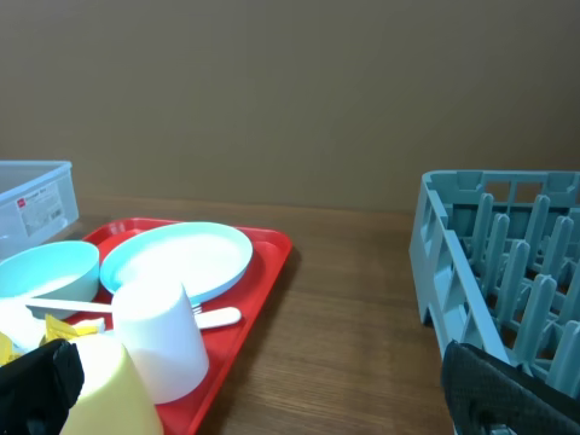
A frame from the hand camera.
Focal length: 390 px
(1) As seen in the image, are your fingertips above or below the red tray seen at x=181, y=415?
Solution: Above.
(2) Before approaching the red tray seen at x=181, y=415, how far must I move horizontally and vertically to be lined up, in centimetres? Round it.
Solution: Left 6 cm and down 19 cm.
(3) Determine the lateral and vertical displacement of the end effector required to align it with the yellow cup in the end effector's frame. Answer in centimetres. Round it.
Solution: Left 9 cm and down 13 cm.
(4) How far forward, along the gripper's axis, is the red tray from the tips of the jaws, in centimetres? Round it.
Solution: Approx. 14 cm.
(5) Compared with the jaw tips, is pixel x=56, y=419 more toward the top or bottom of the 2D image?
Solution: Bottom.
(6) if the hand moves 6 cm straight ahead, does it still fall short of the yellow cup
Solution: Yes.
